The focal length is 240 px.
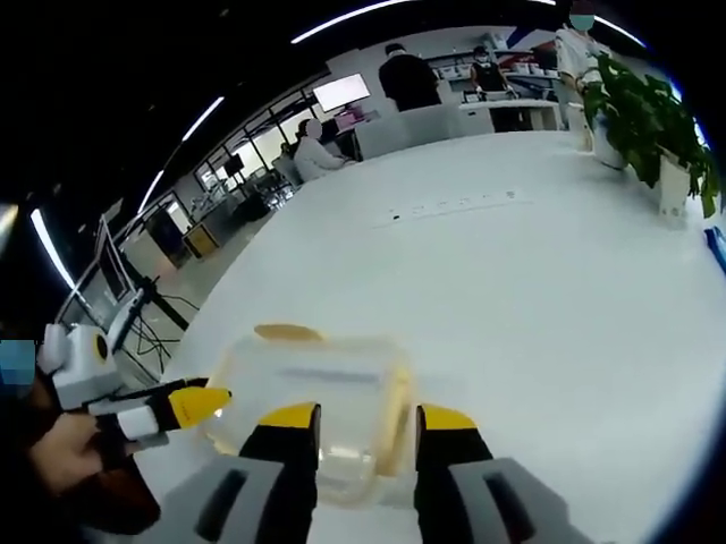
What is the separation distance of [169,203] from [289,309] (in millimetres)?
5824

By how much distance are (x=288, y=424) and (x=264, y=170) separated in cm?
521.5

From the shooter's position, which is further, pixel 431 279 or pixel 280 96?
pixel 280 96

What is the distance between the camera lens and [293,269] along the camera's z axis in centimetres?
41.7

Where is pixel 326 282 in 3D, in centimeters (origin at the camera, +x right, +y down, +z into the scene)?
(-5.6, -0.6, 34.1)

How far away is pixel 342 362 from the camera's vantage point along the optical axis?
0.752 ft

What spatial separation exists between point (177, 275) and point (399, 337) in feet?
17.467

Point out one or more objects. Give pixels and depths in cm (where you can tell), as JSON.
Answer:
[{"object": "container", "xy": [318, 391], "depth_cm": 21.4}, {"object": "potted plant", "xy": [652, 125]}]

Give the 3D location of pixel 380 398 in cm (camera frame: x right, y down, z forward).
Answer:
(1.3, 9.5, 18.6)

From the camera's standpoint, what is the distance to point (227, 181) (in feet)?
12.237

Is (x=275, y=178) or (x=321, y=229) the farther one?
(x=275, y=178)

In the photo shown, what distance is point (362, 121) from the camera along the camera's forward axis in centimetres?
216.4

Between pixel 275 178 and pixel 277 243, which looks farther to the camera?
pixel 275 178

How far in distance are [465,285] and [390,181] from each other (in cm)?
42.6

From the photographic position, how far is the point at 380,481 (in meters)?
0.132

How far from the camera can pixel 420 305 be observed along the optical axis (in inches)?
9.57

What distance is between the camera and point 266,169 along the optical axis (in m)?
4.218

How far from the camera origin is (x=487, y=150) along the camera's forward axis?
536mm
